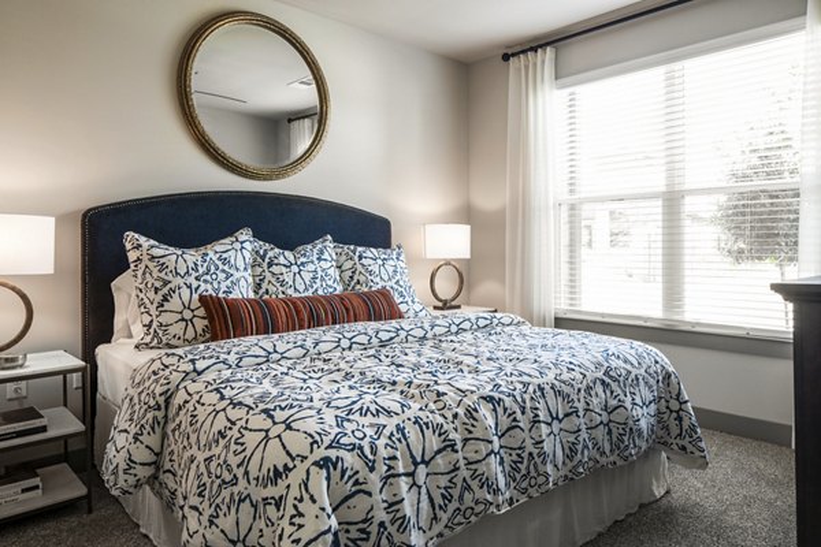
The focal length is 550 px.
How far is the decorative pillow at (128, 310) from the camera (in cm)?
270.0
